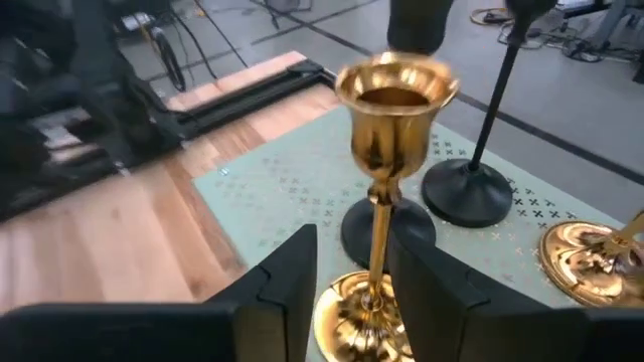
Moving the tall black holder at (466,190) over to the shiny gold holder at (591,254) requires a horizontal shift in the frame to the right.
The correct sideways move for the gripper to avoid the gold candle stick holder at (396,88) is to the left.
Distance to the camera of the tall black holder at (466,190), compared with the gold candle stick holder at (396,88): farther.
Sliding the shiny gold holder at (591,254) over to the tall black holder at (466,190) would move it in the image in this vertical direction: up.
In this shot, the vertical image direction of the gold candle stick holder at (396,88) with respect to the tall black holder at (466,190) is up.
